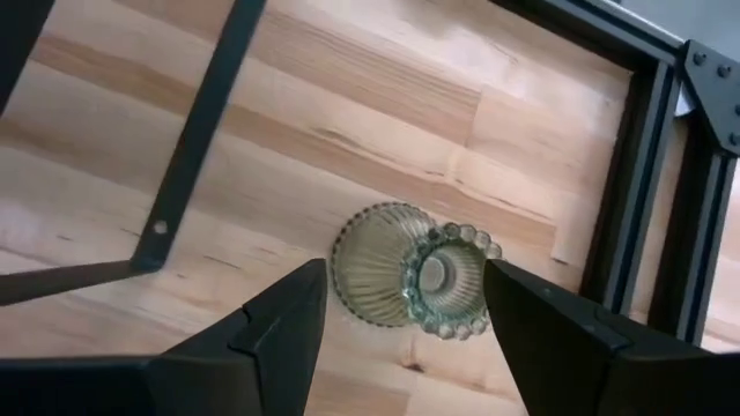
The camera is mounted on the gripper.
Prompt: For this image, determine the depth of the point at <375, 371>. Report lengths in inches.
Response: 8.1 inches

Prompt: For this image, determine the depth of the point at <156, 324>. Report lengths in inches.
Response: 7.3 inches

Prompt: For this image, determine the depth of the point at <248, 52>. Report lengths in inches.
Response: 8.1 inches

